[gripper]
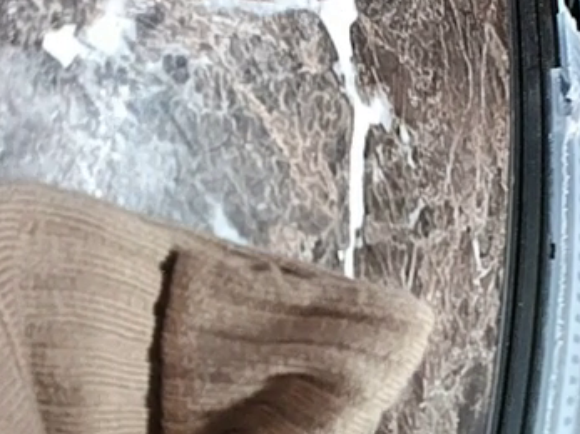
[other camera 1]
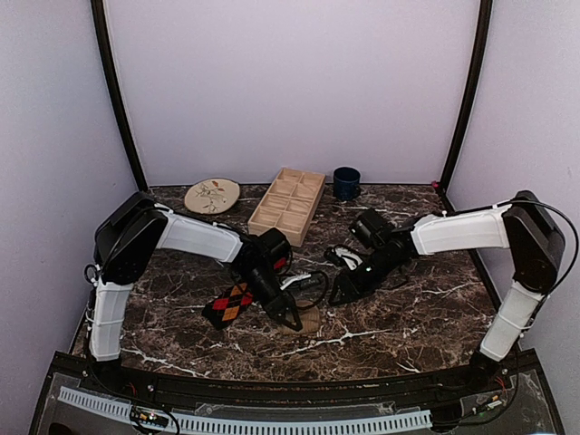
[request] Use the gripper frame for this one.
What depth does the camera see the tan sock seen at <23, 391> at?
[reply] 6.1 cm.
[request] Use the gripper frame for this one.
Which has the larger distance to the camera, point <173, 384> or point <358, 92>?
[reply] Point <358, 92>.
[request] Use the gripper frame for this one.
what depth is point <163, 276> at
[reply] 8.4 cm.
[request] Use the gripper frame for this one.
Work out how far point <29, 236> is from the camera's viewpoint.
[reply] 6.5 cm.
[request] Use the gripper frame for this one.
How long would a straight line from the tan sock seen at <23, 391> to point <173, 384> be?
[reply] 2.5 cm.
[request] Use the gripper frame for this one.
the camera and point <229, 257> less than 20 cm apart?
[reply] Yes.
